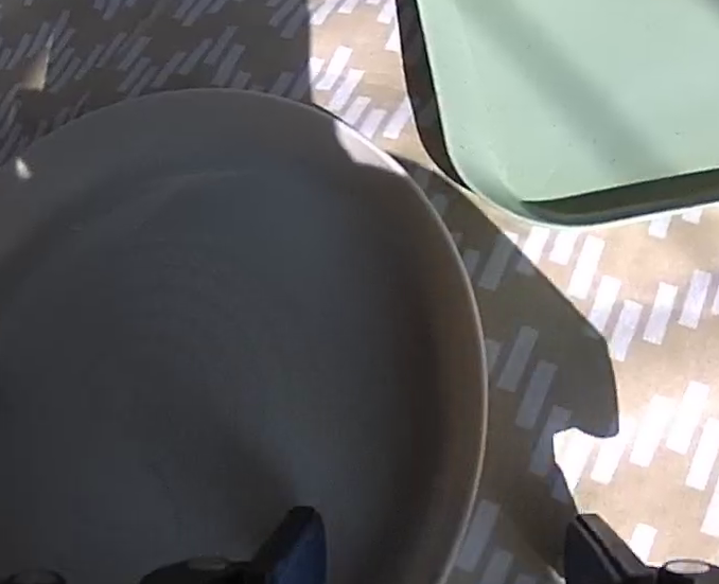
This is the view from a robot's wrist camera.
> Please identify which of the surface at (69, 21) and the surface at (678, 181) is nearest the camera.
the surface at (678, 181)
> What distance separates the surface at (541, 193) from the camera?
20.4 centimeters
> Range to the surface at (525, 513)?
17.2 centimeters
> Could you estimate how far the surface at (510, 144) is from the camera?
21.3 centimeters
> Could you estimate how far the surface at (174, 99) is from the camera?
22.3 centimeters
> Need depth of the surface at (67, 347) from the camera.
21.7 centimeters
